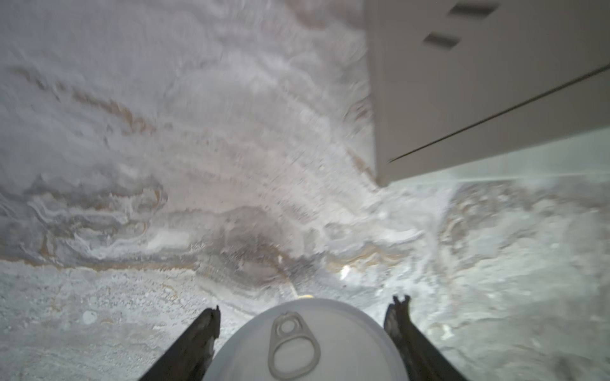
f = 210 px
the point at <425, 228> z distance from camera: 215 mm
depth to the point at <230, 255>: 190 mm
the point at <232, 257> camera depth: 190 mm
the point at <254, 83> observed depth: 203 mm
the point at <438, 263> z-depth: 215 mm
lens-to-point at <400, 256> distance: 210 mm
estimated depth of the point at <505, 269>: 224 mm
distance the point at <505, 269> to the point at <425, 228>: 99 mm
